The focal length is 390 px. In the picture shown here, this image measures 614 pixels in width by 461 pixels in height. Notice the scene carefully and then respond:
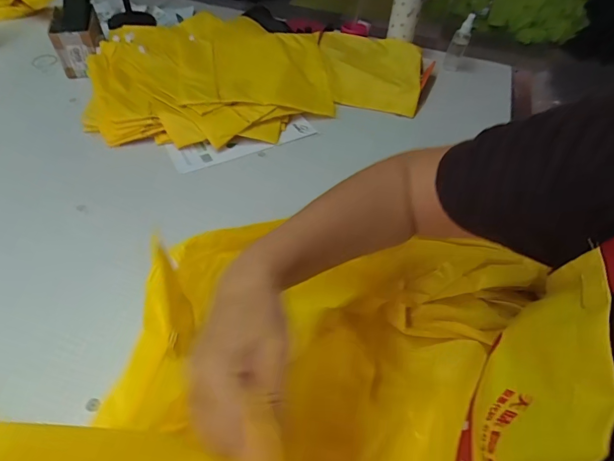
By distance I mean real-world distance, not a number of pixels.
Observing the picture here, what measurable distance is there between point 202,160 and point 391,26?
639mm

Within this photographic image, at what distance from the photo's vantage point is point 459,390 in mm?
488

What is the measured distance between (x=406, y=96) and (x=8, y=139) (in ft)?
2.754

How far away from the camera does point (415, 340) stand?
503mm

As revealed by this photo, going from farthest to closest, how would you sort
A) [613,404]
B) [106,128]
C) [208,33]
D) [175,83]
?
[208,33], [175,83], [106,128], [613,404]

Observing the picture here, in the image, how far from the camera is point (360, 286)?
0.488 m

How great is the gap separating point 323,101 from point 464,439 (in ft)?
2.420

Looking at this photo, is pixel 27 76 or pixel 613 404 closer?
pixel 613 404

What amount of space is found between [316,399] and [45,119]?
75.8cm

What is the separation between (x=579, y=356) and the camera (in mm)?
236

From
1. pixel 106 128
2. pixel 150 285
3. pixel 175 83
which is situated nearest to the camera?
pixel 150 285

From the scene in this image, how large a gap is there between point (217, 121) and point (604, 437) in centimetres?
70.3

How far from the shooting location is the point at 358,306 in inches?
18.36

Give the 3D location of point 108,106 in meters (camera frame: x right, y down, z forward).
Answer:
(-0.390, -0.244, 0.760)

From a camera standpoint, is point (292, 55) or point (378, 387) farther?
point (292, 55)

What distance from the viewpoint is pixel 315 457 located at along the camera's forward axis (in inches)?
16.31

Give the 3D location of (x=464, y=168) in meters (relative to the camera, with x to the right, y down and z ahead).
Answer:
(0.124, -0.049, 0.312)

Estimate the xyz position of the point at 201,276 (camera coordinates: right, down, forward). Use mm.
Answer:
(-139, 60, 519)

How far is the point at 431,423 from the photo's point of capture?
18.65 inches

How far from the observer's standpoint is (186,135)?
74.4 cm

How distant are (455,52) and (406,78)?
20.9 centimetres

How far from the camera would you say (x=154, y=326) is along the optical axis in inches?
15.02

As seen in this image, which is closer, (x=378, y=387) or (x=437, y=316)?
(x=378, y=387)
